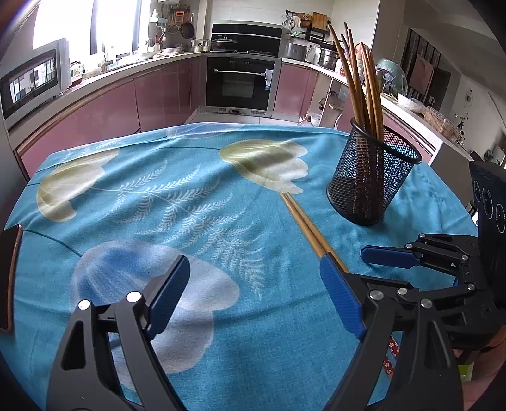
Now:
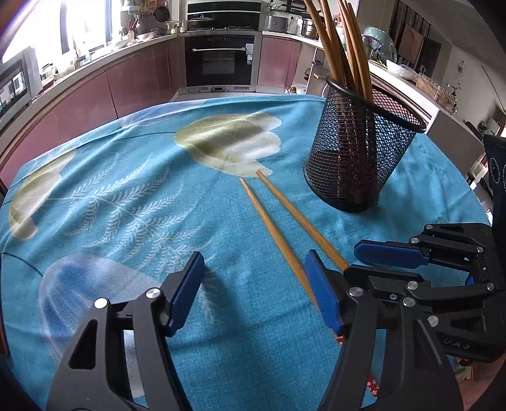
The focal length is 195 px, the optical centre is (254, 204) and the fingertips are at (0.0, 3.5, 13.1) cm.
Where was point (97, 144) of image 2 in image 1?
[142, 148]
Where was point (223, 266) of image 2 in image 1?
[269, 257]
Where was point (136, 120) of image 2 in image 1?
[181, 133]
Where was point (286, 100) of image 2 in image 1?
[310, 132]
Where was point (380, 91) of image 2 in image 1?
[389, 130]
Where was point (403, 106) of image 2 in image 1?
[406, 143]
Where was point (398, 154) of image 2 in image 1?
[399, 180]
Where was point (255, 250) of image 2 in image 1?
[292, 247]
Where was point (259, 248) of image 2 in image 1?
[295, 245]
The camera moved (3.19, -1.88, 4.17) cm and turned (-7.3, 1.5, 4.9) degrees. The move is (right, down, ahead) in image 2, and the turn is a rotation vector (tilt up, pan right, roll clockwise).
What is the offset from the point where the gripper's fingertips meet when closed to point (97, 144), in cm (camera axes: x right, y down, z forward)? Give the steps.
Same point in image 1: (142, 148)
Lens distortion: too large to triangulate
Estimated depth ≈ 18.9 cm
Right of the camera ≈ -21.1 cm
Down from the camera ≈ -8.0 cm
From the fingertips = (right, down, depth) - fingertips = (-21.1, -8.0, 18.9) - (0.0, 3.5, 13.1) = (-21.1, -11.5, 5.8) cm
Between the fingers? no
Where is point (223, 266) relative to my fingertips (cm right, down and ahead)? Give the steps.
Same point in image 1: (269, 257)
Lens distortion: small
Without the rotation = (269, 257) rotated by (7.3, -1.5, -4.9) degrees = (267, 230)
Shift in x = 267 - 223 = 44 px
Pixels from centre = 267 - 254 = 13 px
Depth = (focal length * move right - pixels from centre * move ahead) / shift = (195 * 3.19 - 13 * 4.17) / 44 = (622.05 - 54.21) / 44 = 567.84 / 44 = 12.9 cm
Right of the camera ≈ -2.2 cm
Down from the camera ≈ 4.3 cm
From the fingertips = (right, down, depth) - fingertips = (-2.2, 4.3, 12.9) - (0.0, 3.5, 13.1) = (-2.2, 0.8, -0.2) cm
Between the fingers? maybe
